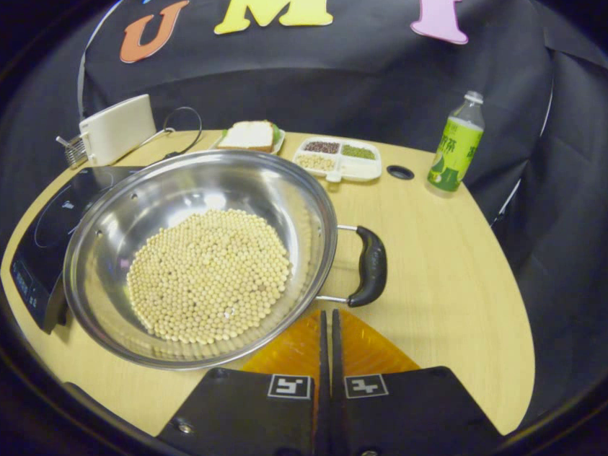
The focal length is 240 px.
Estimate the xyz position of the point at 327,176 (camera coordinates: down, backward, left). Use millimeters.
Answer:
(-93, -358, -36)

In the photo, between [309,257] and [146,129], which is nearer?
[309,257]

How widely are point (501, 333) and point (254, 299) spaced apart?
25.9cm

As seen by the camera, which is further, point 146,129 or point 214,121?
point 214,121

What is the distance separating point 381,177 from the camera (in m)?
0.385

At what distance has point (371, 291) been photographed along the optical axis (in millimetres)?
142

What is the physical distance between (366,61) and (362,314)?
67.1cm

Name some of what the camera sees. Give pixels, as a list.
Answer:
- pot handle [371, 275]

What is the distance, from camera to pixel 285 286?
0.648 ft

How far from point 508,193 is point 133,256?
1.032 metres

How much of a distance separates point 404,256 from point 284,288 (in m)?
0.144

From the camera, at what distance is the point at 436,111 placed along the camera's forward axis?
1.684ft

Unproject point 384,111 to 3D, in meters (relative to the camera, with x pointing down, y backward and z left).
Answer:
(-0.381, -0.560, -0.223)

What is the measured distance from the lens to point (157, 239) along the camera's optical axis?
233mm

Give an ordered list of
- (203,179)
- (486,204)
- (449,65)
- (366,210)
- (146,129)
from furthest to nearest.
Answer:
(486,204) > (146,129) > (449,65) > (366,210) > (203,179)

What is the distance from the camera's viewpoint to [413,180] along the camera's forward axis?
1.250ft

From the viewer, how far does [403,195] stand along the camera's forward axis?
1.121 ft

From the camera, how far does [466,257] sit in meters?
0.238
